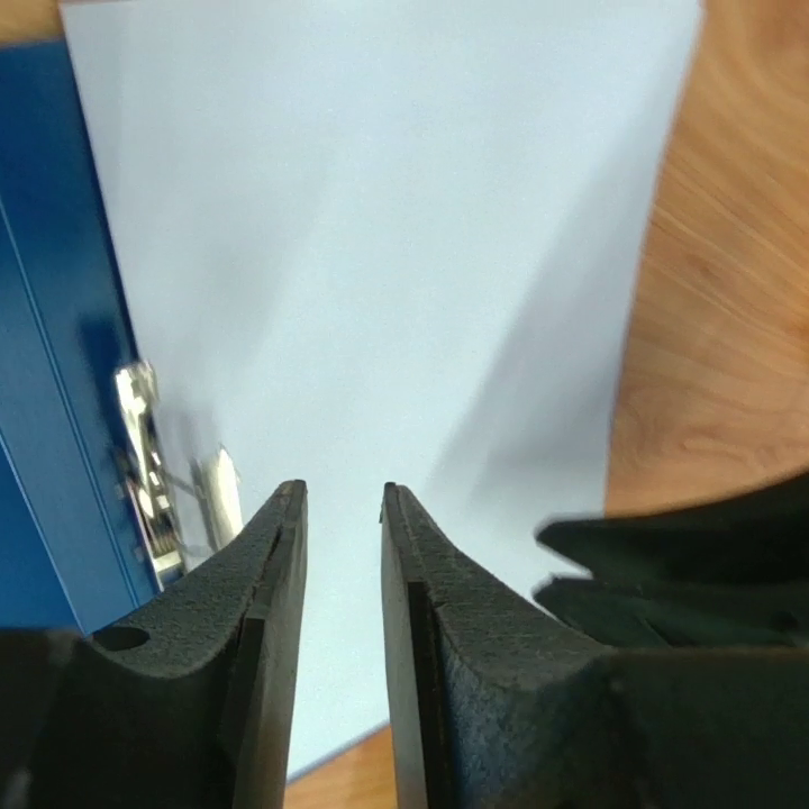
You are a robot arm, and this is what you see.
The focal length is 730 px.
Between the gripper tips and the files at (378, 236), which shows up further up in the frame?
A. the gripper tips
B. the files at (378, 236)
B
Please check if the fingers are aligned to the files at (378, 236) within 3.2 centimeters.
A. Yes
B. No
A
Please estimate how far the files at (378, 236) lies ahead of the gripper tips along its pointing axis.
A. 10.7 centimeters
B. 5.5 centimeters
A
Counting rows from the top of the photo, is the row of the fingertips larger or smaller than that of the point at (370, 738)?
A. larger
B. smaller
B
